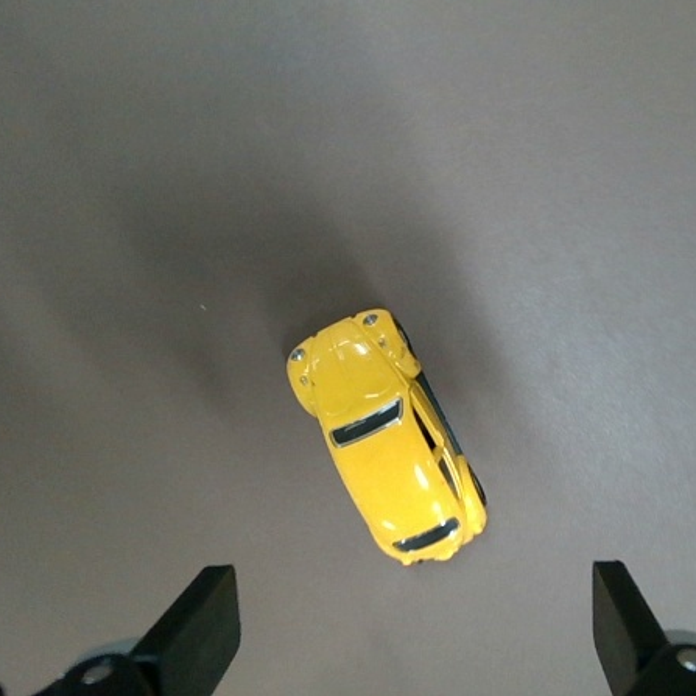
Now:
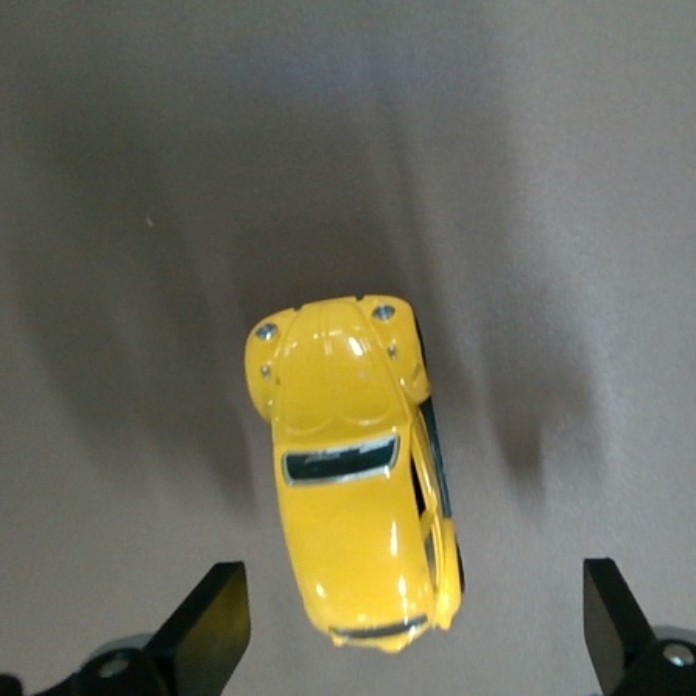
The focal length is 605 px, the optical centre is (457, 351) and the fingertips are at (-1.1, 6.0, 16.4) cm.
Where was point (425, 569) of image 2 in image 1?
[444, 482]
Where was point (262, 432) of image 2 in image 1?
[312, 426]
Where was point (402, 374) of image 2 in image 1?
[394, 357]
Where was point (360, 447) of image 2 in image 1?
[377, 411]
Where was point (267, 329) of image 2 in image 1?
[297, 353]
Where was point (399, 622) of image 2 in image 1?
[438, 525]
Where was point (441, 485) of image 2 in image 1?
[448, 434]
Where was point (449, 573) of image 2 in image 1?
[468, 489]
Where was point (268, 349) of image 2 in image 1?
[301, 366]
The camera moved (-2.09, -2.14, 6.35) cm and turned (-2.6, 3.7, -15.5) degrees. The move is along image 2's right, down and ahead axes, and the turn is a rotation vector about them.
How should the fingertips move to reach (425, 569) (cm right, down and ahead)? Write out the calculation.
Match in image 1: (444, 482)
Lens distortion: small
Corrected for the turn = (444, 482) rotated by (2.6, -3.7, 15.5) degrees = (375, 441)
Disparity in y = 441 - 569 = -128 px
Pixels from centre = 441 - 351 = 90 px
Depth = (focal length · move down - pixels from centre · move ahead) / disparity = (605 · (-2.14) - 90 · 6.35) / (-128) = (-1294.7 - 571.5) / (-128) = -1866.2 / (-128) = 14.6 cm
Right of the camera = (x - centre x) · depth / focal length = (425 - 457) · 14.6 / 605 = -0.8 cm
Down from the camera = (y - centre y) · depth / focal length = (569 - 351) · 14.6 / 605 = 5.3 cm
Offset = (right, down, depth) - fingertips = (-0.8, 5.3, 14.6) - (-1.1, 6.0, 16.4) = (0.3, -0.7, -1.8) cm
Between the fingers? yes
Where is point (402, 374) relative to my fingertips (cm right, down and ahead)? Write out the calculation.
Match in image 1: (394, 357)
Lens distortion: small
Corrected for the turn = (394, 357) rotated by (2.6, -3.7, 15.5) degrees = (359, 307)
Disparity in y = 307 - 374 = -67 px
Pixels from centre = 307 - 351 = -44 px
Depth = (focal length · move down - pixels from centre · move ahead) / disparity = (605 · (-2.14) - (-44) · 6.35) / (-67) = (-1294.7 - (-279.4)) / (-67) = -1015.3 / (-67) = 15.2 cm
Right of the camera = (x - centre x) · depth / focal length = (402 - 457) · 15.2 / 605 = -1.4 cm
Down from the camera = (y - centre y) · depth / focal length = (374 - 351) · 15.2 / 605 = 0.6 cm
Offset = (right, down, depth) - fingertips = (-1.4, 0.6, 15.2) - (-1.1, 6.0, 16.4) = (-0.3, -5.4, -1.2) cm
Between the fingers? no
